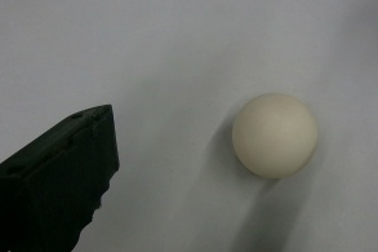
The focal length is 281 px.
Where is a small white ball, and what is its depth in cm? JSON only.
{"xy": [274, 136], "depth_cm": 11.9}
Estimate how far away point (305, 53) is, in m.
0.182
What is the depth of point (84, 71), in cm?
16.6
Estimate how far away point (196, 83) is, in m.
0.167
